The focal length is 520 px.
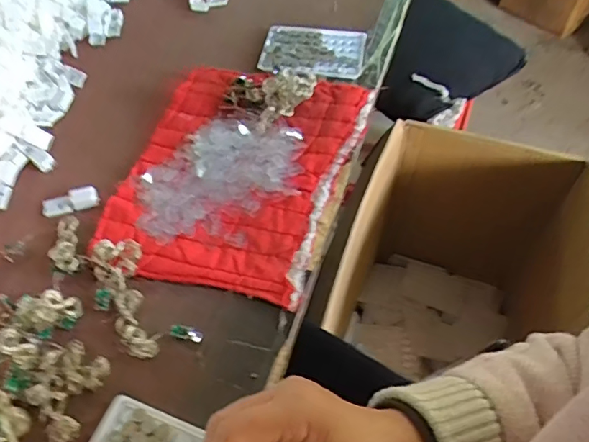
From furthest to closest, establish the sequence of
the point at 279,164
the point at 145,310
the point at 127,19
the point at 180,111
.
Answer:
the point at 127,19 > the point at 180,111 > the point at 279,164 > the point at 145,310

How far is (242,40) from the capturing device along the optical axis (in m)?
0.719

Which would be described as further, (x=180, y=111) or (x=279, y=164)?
(x=180, y=111)

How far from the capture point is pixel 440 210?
1.096 m

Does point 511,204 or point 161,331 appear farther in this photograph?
point 511,204

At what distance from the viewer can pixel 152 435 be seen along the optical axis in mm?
383

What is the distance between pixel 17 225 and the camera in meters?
0.518

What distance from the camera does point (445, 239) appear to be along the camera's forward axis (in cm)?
115.3

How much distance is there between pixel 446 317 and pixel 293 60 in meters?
0.702

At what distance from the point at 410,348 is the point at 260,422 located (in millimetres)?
850

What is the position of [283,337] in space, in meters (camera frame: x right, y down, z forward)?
(-0.010, 0.101, 0.447)

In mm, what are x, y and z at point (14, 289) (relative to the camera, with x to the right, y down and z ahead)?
(-266, 65, 472)

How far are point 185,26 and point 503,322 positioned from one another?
34.49 inches

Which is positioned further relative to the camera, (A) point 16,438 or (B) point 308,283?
(B) point 308,283

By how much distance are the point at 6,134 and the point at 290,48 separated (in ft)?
1.196

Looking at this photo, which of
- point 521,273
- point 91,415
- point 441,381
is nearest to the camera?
point 441,381

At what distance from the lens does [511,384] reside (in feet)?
1.172

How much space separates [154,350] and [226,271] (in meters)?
0.096

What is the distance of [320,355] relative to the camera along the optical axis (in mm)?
598

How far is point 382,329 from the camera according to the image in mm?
1082

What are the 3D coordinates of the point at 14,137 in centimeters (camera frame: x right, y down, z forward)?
(-31.9, -9.5, 56.5)

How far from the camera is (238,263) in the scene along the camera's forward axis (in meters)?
0.482

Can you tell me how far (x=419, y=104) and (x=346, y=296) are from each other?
1.584ft
